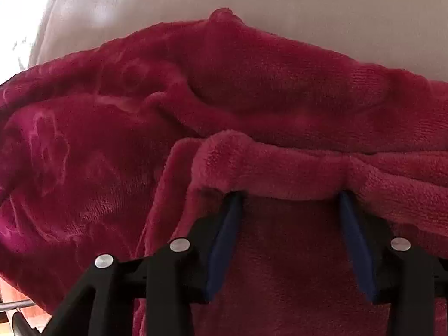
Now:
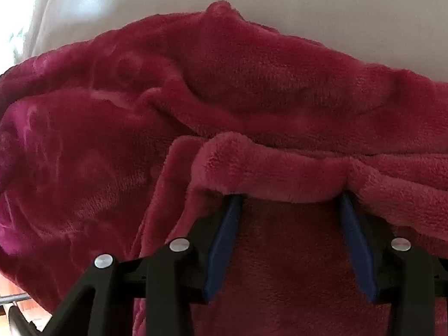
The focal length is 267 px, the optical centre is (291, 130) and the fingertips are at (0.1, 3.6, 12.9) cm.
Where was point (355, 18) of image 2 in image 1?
[351, 22]
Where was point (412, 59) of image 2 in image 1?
[407, 60]
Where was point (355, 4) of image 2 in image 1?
[351, 9]
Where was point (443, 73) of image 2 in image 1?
[438, 72]
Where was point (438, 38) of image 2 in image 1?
[431, 38]
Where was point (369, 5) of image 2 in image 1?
[365, 9]
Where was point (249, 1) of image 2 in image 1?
[250, 8]
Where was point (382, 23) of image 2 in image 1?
[378, 26]
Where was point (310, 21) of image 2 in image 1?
[308, 25]
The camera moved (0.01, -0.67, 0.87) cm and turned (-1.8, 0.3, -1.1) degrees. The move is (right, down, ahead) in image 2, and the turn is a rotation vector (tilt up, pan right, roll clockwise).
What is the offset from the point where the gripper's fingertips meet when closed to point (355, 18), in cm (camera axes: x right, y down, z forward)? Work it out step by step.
Same point in image 1: (351, 22)
Lens distortion: too large to triangulate
Depth by eye ≈ 20.1 cm
Right of the camera ≈ 5.2 cm
Down from the camera ≈ -9.1 cm
Offset = (right, down, depth) - fingertips = (5.2, -9.1, 20.1) - (0.1, 3.6, 12.9) = (5.1, -12.7, 7.2) cm
Would closing now pinch that exact spot? no
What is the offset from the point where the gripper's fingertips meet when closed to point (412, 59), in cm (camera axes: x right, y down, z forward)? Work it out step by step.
Same point in image 1: (407, 60)
Lens distortion: too large to triangulate
Depth by eye ≈ 19.2 cm
Right of the camera ≈ 9.6 cm
Down from the camera ≈ -5.6 cm
Offset = (right, down, depth) - fingertips = (9.6, -5.6, 19.2) - (0.1, 3.6, 12.9) = (9.5, -9.2, 6.3) cm
Would closing now pinch that exact spot? no
